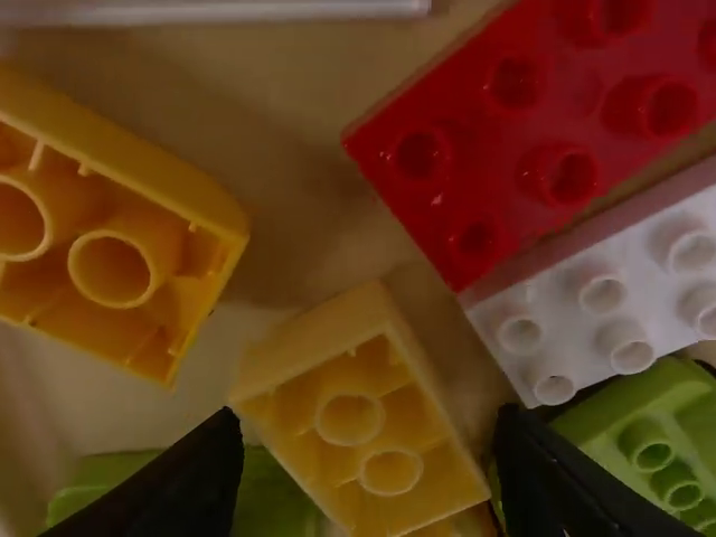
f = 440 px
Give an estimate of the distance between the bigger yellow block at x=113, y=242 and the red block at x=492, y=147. 2.5 in
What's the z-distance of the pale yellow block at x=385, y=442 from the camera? 3.5 in
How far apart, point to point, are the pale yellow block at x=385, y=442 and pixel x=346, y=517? 0.8 in
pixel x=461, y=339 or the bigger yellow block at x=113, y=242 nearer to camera the bigger yellow block at x=113, y=242
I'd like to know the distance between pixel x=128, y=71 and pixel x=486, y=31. 2.4 in
